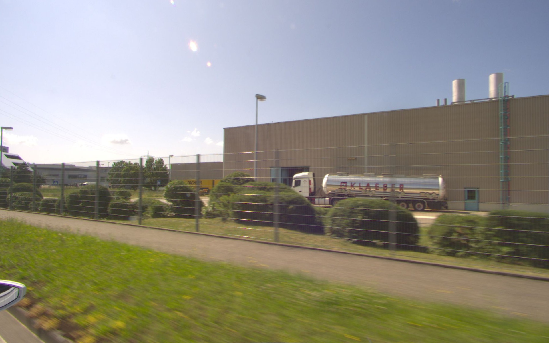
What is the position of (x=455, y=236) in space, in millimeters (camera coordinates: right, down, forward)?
(5101, 1627, 7925)

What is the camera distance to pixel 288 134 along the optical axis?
36.7 m

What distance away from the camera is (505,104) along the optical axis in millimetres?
26356

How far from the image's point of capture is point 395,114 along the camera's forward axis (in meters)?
30.8

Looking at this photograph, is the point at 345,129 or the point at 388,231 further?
the point at 345,129

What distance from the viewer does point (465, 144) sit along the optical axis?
27.8m

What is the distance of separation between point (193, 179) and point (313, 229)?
456 cm

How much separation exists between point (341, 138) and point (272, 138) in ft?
30.4

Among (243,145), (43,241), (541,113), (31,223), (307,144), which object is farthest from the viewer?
(243,145)

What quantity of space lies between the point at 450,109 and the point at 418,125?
317 centimetres

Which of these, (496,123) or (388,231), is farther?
(496,123)

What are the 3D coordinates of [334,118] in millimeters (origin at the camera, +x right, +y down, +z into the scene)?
(7183, -6724, 33880)

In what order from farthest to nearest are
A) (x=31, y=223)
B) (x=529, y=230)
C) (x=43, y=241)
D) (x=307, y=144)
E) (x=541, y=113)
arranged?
(x=307, y=144) → (x=541, y=113) → (x=31, y=223) → (x=529, y=230) → (x=43, y=241)

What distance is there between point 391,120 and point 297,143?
1132 centimetres

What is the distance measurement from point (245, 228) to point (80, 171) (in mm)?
6896

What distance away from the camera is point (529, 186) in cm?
2545

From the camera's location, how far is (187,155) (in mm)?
7974

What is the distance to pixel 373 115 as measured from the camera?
3186cm

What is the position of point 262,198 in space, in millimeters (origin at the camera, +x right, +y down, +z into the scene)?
(-432, 773, 10197)

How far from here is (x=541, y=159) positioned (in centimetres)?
2511

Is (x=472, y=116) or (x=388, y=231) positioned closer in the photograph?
(x=388, y=231)

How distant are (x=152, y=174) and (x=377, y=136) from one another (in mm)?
27857

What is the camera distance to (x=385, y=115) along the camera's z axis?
31.3m
